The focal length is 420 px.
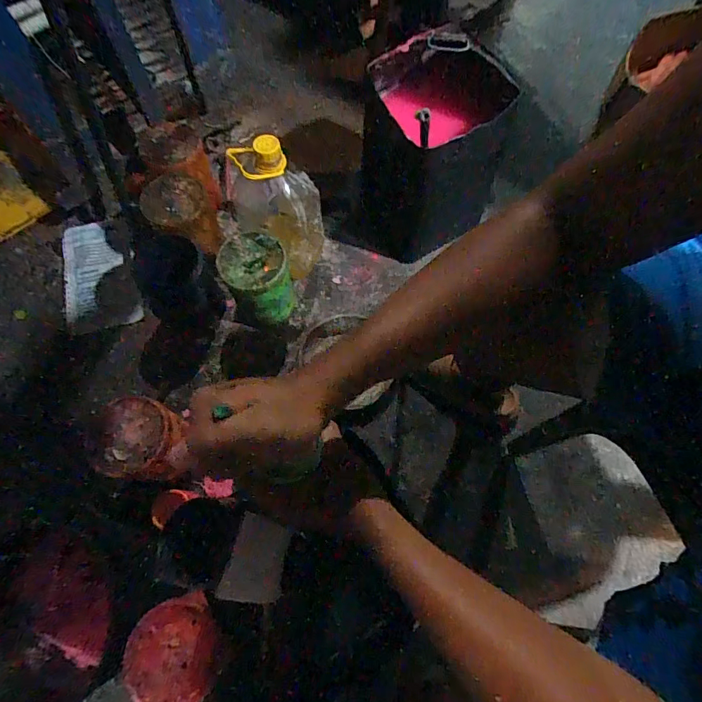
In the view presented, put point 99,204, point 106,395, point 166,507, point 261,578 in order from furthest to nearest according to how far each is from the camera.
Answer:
point 99,204
point 106,395
point 166,507
point 261,578

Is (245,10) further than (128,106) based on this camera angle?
No

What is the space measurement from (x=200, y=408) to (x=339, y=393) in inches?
11.32

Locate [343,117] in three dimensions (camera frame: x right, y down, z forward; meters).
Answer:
(-0.021, -0.612, 1.101)

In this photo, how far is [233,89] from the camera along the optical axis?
995 millimetres

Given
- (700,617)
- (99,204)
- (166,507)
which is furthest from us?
(99,204)

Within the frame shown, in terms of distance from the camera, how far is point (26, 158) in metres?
0.894

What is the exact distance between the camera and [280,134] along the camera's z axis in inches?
44.91

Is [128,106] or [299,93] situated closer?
[128,106]

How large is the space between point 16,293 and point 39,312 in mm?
76

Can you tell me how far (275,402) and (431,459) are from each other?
345 mm

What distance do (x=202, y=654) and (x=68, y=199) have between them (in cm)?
95.6

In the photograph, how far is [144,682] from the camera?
554mm

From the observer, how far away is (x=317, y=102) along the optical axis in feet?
3.509

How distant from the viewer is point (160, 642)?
0.575 meters

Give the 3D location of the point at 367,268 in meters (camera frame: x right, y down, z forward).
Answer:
(0.039, -0.193, 0.979)

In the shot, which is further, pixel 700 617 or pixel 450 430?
pixel 450 430

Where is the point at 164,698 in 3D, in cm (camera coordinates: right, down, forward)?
(-24.6, 45.8, 55.4)

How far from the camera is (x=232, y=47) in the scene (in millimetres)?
909

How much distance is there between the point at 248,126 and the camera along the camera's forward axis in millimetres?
1085

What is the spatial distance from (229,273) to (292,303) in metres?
0.188

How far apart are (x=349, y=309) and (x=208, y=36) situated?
63.7 centimetres

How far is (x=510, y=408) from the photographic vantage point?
0.813 meters
